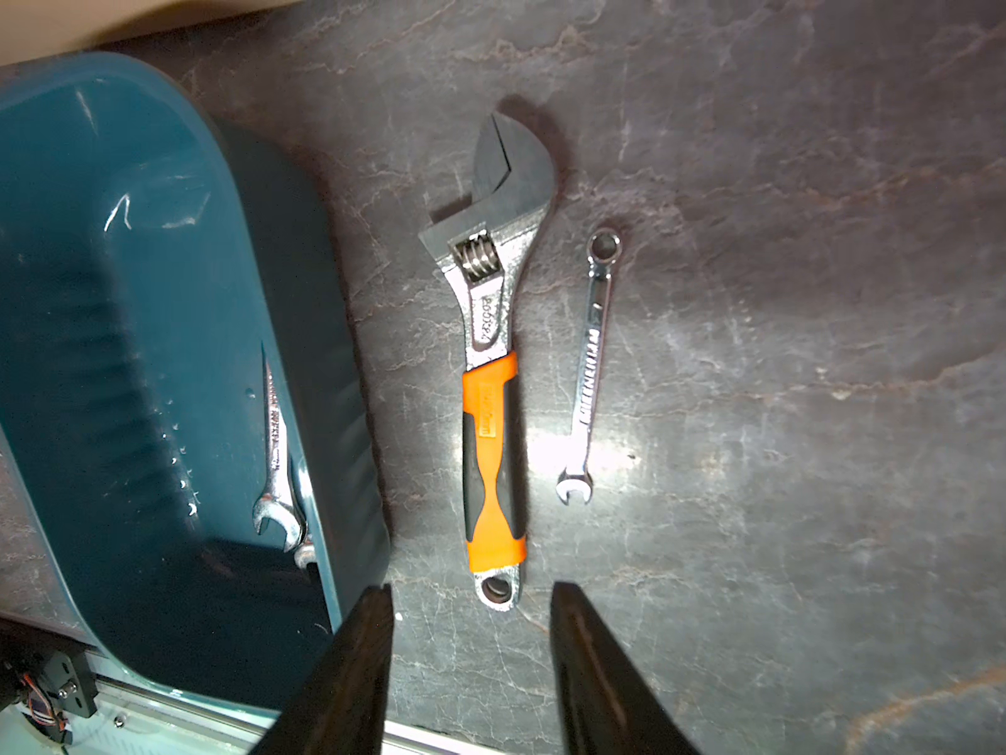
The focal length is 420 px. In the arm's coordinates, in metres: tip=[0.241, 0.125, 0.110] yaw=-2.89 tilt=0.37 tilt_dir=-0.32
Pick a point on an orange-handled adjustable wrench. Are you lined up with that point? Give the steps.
Orange-handled adjustable wrench: pixel (490, 425)
Going straight down, the gripper lands at: (540, 433)
Error right in the image ≈ -0.019 m
Error up in the image ≈ 0.007 m
Image right, in the arm's axes = (cos(yaw), sin(yaw)) = (cos(-2.89), sin(-2.89)) = (-0.969, -0.249)
Image up, in the arm's axes = (-sin(yaw), cos(yaw)) = (0.249, -0.969)
Move = error right × image right + error up × image up = -0.019 × (-0.969, -0.249) + 0.007 × (0.249, -0.969) = (0.020, -0.002) m
Target = tip + move = (0.241, 0.125) + (0.020, -0.002) = (0.261, 0.123) m
Length of the move = √(0.020² + (-0.002)²) = 0.02010 m
Lined up (within 0.02 m)? 0.02010 ≥ 0.02, so no
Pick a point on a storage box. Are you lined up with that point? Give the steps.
Storage box: pixel (66, 275)
Going straight down, the gripper lands at: (540, 433)
Error right in the image ≈ -0.233 m
Error up in the image ≈ 0.060 m
Image right, in the arm's axes = (cos(yaw), sin(yaw)) = (cos(-2.89), sin(-2.89)) = (-0.969, -0.249)
Image up, in the arm's axes = (-sin(yaw), cos(yaw)) = (0.249, -0.969)
Move = error right × image right + error up × image up = -0.233 × (-0.969, -0.249) + 0.060 × (0.249, -0.969) = (0.241, 0.000) m
Target = tip + move = (0.241, 0.125) + (0.241, 0.000) = (0.482, 0.125) m
Length of the move = √(0.241² + 0.000²) = 0.241 m
Lined up (within 0.02 m)? 0.241 ≥ 0.02, so no
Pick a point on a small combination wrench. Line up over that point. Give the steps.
Small combination wrench: pixel (592, 366)
Going straight down, the gripper lands at: (540, 433)
Error right in the image ≈ 0.020 m
Error up in the image ≈ 0.031 m
Image right, in the arm's axes = (cos(yaw), sin(yaw)) = (cos(-2.89), sin(-2.89)) = (-0.969, -0.249)
Image up, in the arm's axes = (-sin(yaw), cos(yaw)) = (0.249, -0.969)
Move = error right × image right + error up × image up = 0.020 × (-0.969, -0.249) + 0.031 × (0.249, -0.969) = (-0.012, -0.035) m
Target = tip + move = (0.241, 0.125) + (-0.012, -0.035) = (0.229, 0.090) m
Length of the move = √((-0.012)² + (-0.035)²) = 0.037 m
Lined up to begin with (within 0.02 m)? 0.037 ≥ 0.02, so no
